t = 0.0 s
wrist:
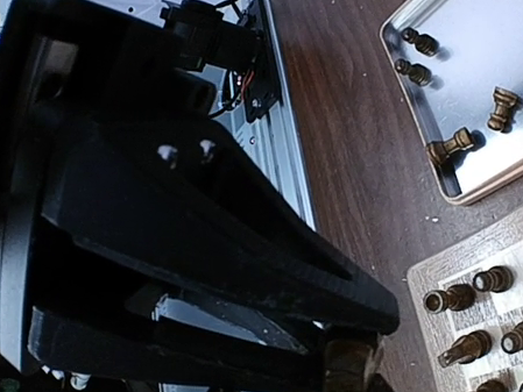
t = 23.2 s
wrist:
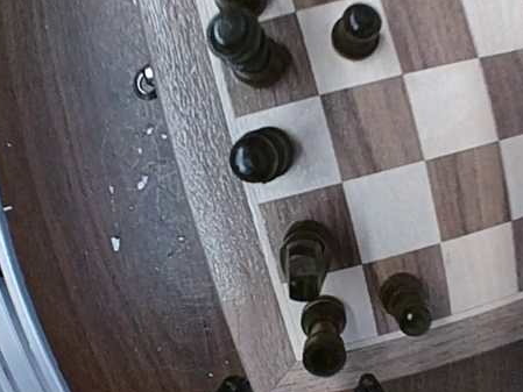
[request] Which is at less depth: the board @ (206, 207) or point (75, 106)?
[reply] The board @ (206, 207)
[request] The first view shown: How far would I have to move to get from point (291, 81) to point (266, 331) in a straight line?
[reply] 37.8 centimetres
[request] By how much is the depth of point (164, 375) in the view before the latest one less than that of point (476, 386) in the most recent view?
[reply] 8.4 centimetres
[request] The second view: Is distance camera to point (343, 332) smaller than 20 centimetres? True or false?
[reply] True
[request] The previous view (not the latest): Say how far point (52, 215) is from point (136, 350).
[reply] 3.4 centimetres
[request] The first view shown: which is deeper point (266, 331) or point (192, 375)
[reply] Point (266, 331)
